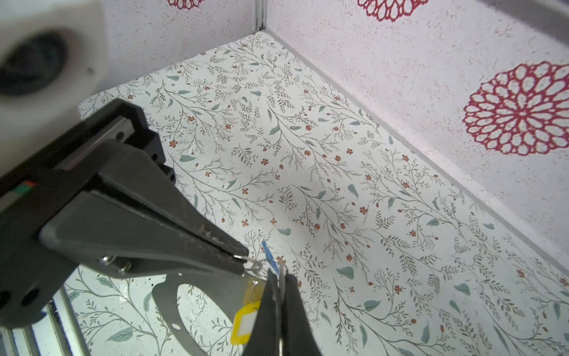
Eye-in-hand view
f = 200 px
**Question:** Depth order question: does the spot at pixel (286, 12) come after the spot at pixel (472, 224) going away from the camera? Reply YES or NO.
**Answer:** YES

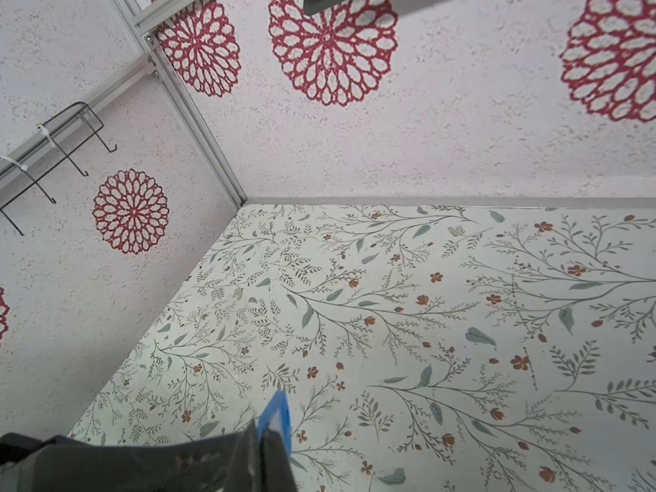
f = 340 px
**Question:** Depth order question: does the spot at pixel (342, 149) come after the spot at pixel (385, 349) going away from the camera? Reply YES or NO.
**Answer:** YES

